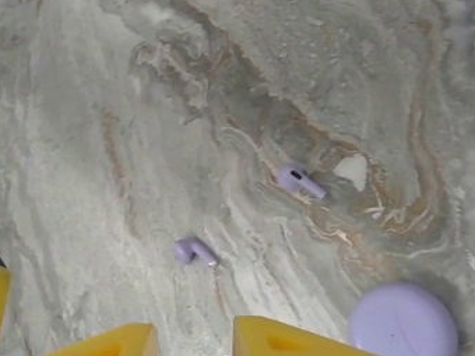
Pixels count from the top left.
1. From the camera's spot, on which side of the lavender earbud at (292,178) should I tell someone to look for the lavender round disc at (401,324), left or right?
Right
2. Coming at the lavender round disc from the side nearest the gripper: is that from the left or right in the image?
Left
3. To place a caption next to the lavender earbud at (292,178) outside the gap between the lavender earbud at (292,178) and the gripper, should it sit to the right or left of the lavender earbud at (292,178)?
Right
